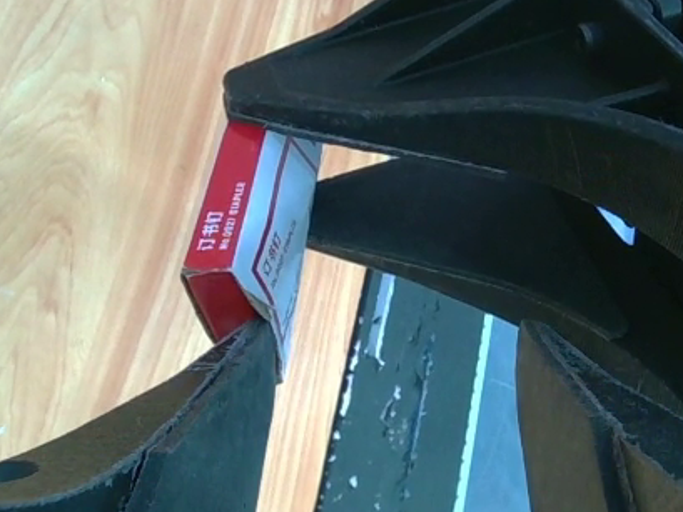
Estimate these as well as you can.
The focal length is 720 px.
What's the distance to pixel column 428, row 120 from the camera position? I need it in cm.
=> ~13.9cm.
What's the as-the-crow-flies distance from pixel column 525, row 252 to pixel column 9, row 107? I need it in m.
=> ~0.182m.
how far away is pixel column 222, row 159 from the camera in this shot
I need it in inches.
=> ~6.1in.
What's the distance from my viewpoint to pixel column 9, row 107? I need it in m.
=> ~0.252m.
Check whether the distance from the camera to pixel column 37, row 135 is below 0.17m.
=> No.
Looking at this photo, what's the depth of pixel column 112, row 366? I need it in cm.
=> ~27.8cm.
